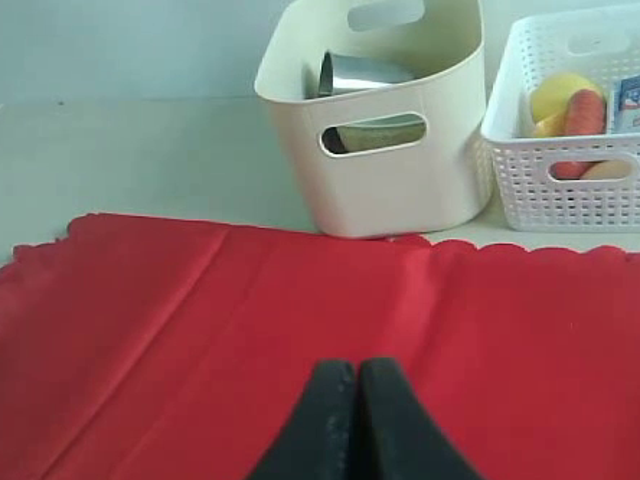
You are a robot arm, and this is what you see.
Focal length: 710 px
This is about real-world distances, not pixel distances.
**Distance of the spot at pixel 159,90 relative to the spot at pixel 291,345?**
about 56.8 centimetres

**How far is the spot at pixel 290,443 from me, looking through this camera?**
about 9.0 centimetres

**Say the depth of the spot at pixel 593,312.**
about 46.1 centimetres

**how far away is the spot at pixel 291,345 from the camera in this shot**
about 51.5 centimetres

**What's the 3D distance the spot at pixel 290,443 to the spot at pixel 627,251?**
about 47.0 centimetres

